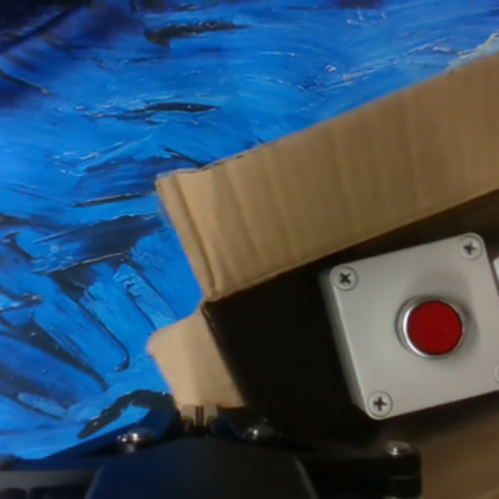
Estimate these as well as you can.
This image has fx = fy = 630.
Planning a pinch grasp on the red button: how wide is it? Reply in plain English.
About 2.4 cm across.

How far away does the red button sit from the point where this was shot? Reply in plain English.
Around 28.2 cm.

